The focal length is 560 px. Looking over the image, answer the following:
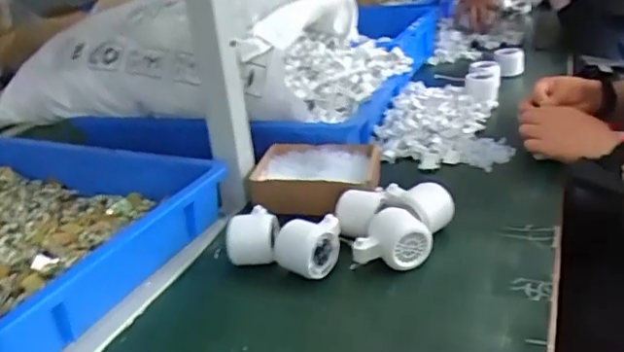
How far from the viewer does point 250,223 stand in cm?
66.6

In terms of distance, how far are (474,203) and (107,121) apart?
0.667 metres

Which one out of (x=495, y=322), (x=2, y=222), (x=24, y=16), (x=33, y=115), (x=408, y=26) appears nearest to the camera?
(x=495, y=322)

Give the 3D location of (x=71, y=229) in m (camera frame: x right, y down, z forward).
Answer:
(-0.322, 0.072, 0.746)

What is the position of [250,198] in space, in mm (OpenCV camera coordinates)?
(-88, 32, 790)

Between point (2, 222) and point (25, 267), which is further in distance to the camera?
point (2, 222)

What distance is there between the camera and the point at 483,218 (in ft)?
2.373

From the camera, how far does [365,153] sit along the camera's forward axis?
856mm

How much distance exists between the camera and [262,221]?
0.667 m

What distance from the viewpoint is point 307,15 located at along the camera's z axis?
3.354 ft

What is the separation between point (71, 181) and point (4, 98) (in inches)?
12.34

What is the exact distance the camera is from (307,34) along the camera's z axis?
1.118m

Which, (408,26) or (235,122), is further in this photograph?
(408,26)

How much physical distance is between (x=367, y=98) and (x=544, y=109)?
0.914 feet

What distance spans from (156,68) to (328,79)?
0.969ft

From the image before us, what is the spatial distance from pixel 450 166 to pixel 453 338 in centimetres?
38.7

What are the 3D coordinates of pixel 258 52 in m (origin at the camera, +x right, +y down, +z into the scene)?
(-0.082, -0.187, 0.846)

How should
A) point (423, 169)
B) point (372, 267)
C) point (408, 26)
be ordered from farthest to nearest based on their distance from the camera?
1. point (408, 26)
2. point (423, 169)
3. point (372, 267)

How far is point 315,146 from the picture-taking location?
86.8 centimetres

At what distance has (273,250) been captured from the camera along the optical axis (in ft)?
2.138

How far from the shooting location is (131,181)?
33.47 inches

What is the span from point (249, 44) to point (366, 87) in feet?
0.786

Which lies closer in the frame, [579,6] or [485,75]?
[485,75]
